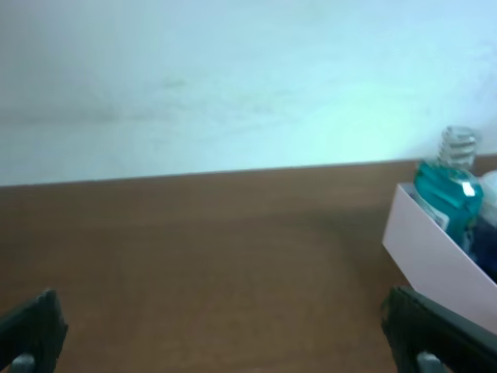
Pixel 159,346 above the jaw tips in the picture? no
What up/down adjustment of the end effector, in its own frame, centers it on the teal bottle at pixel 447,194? down: 3in
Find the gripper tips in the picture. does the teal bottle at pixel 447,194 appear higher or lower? higher
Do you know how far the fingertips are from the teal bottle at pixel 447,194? around 13in
